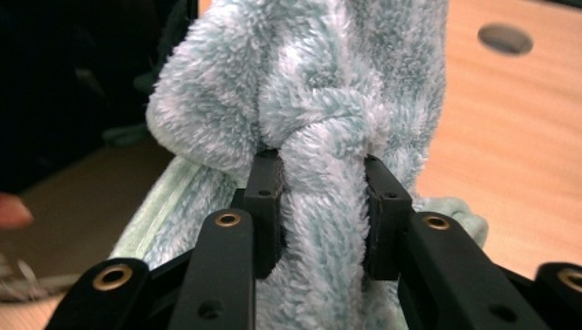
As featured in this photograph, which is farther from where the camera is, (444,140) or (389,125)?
(444,140)

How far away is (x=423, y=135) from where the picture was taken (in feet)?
0.39

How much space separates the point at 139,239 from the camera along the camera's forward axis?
0.10 meters

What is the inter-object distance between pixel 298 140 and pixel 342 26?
36 mm

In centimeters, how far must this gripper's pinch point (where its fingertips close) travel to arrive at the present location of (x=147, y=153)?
16.4

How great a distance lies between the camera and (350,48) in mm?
93

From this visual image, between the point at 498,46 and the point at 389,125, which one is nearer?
the point at 389,125

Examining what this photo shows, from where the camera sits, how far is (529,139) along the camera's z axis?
0.736 ft

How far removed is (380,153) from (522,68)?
0.816ft

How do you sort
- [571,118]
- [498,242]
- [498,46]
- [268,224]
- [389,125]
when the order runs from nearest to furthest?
[268,224] < [389,125] < [498,242] < [571,118] < [498,46]

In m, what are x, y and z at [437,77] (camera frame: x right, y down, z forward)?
(0.056, -0.033, 0.113)

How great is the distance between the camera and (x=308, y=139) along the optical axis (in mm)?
89

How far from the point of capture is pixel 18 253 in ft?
0.61

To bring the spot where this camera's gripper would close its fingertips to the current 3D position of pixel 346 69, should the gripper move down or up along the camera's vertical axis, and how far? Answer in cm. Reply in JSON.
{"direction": "up", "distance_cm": 3.6}

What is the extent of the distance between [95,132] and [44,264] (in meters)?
0.10

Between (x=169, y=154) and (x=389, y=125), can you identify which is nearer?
(x=389, y=125)

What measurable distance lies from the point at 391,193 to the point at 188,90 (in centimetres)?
6.3

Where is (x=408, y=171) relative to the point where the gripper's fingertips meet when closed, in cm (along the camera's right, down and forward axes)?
(3.8, -0.4, 0.7)

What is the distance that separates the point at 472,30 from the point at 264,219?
0.33 m

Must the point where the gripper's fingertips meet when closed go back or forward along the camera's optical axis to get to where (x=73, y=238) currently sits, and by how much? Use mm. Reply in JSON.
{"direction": "forward", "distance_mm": 79}

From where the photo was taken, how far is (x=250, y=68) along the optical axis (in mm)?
88

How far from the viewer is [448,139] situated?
22.6cm

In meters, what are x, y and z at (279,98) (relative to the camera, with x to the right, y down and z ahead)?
(-0.003, -0.020, 0.090)

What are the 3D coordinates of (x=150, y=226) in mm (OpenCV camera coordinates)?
(-49, 21, 103)

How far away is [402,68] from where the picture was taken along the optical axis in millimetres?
104

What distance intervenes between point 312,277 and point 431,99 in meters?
0.08

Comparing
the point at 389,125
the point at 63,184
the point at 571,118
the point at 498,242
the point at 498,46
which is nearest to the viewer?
the point at 389,125
